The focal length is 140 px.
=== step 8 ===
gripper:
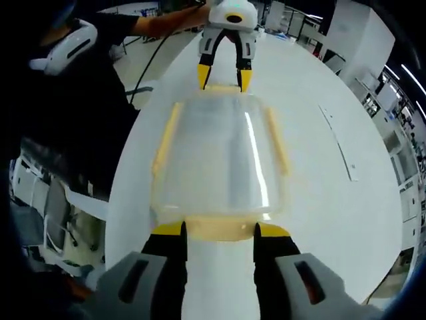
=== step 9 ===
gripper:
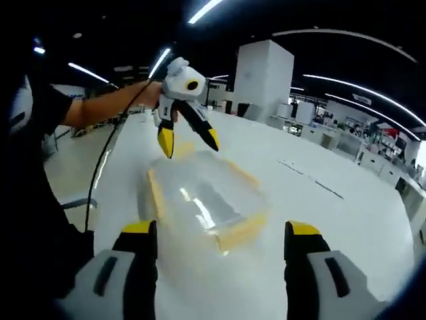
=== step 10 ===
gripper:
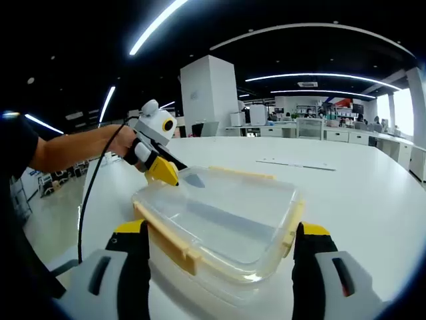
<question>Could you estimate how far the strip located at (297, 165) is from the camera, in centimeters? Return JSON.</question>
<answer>{"value_cm": 42.7}</answer>
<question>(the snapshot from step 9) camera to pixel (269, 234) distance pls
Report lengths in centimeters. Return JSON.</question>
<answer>{"value_cm": 20.9}</answer>
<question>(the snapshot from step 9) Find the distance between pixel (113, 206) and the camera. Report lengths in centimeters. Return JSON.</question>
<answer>{"value_cm": 21.6}</answer>
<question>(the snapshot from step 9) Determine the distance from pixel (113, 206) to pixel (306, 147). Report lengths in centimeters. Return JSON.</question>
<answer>{"value_cm": 94.1}</answer>
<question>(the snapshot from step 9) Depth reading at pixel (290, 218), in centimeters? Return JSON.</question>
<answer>{"value_cm": 24.5}</answer>
